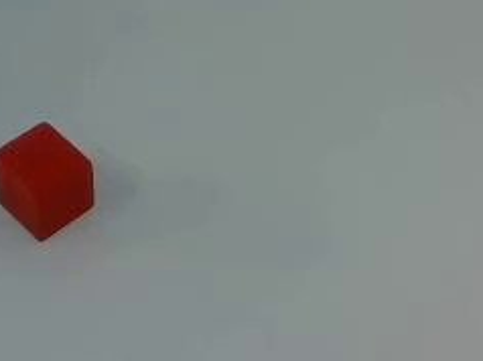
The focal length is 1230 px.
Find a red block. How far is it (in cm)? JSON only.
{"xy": [41, 171], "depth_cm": 47.6}
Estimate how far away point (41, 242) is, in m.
0.49
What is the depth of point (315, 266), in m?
0.48
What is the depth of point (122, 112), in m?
0.53
